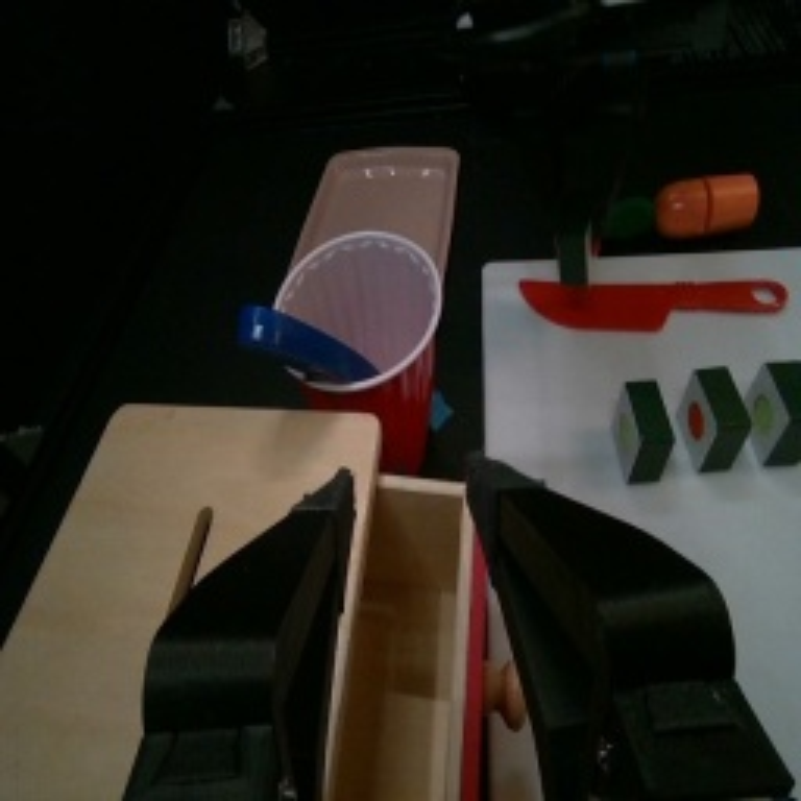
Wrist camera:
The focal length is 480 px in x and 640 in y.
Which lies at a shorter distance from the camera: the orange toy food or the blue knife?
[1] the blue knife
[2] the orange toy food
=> 1
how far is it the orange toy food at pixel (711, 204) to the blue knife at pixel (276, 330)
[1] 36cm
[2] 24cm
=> 1
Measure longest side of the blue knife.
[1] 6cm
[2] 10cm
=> 1
